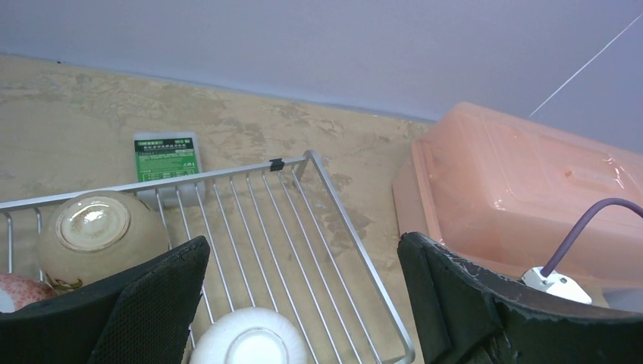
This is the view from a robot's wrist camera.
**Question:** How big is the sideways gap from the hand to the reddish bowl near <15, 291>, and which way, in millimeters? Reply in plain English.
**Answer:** Close to 254 millimetres to the left.

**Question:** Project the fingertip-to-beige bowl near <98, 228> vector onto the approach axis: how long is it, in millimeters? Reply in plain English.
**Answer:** About 94 millimetres.

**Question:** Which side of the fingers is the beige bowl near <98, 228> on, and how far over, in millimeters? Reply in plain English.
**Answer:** My estimate is 207 millimetres to the left.

